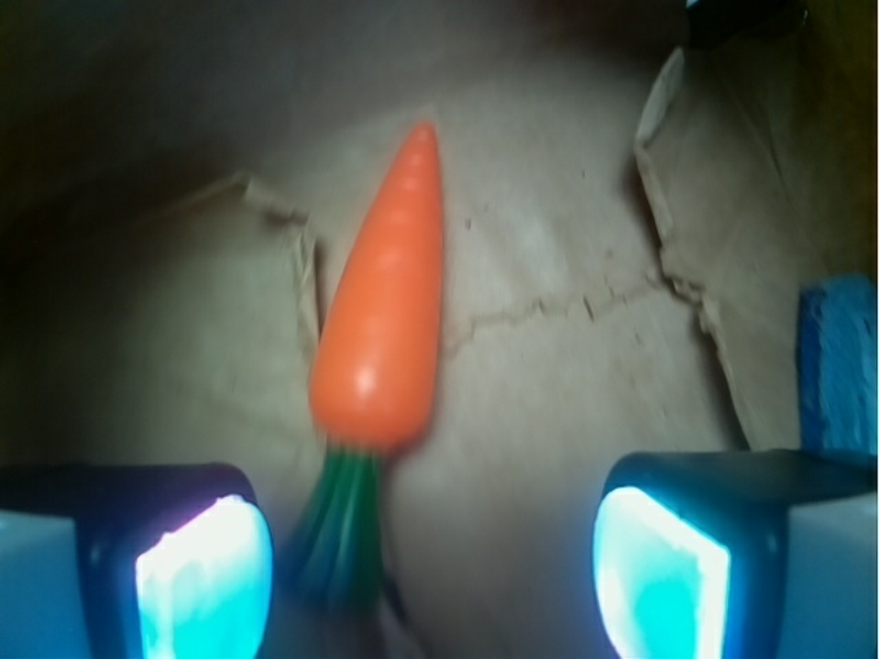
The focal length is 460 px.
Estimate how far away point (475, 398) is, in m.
0.12
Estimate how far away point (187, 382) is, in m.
0.12
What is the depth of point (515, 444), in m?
0.12
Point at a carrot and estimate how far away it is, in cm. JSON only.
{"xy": [374, 374], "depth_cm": 10.0}
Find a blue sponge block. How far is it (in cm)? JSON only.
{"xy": [838, 309], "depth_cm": 11.4}
